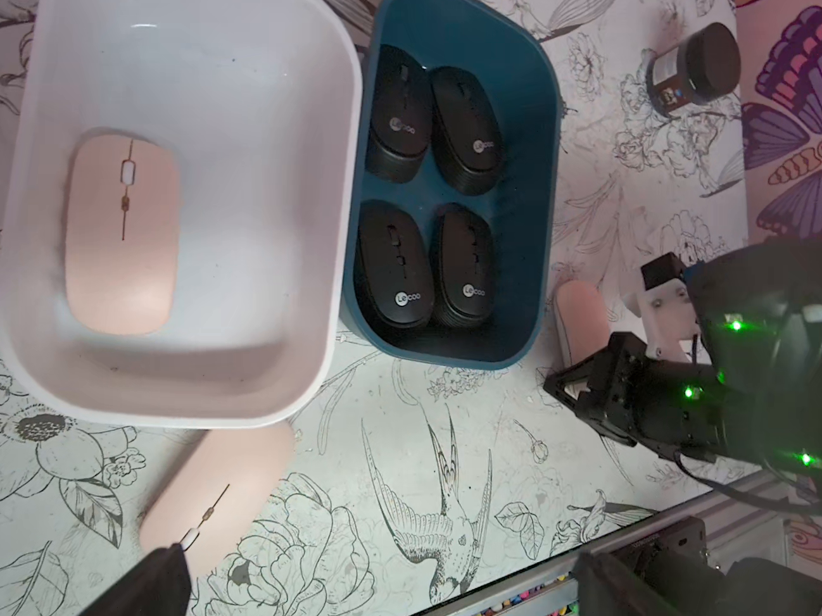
1. Looking at the image, how far left or right of the fingertips is the single mouse at x=122, y=234, in meters?
left by 0.154 m
2. Along the gripper's pointing direction, how far is the fingertip plane from the single mouse at x=122, y=234, in meters?
0.187 m
3. Gripper vs the single mouse at x=122, y=234 in the camera picture: move up or move down to point straight at it?
up
